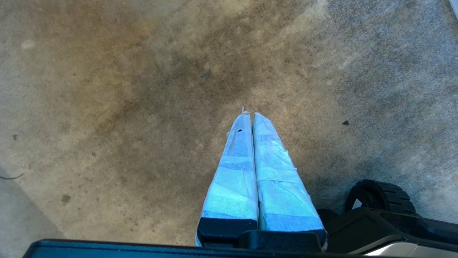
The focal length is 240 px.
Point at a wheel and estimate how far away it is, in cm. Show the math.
Position in the image: (376, 194)
Endpoints: (349, 195), (409, 197)
Size in the image = √((409 − 349)² + (197 − 195)²) = 60 px
Real size ≈ 11.5 cm
Depth = focal length × real size / size in the image = 240 × 11.5 / 60 = 46.0 cm
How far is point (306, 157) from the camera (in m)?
0.522
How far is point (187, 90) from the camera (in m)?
0.487
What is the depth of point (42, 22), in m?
0.455
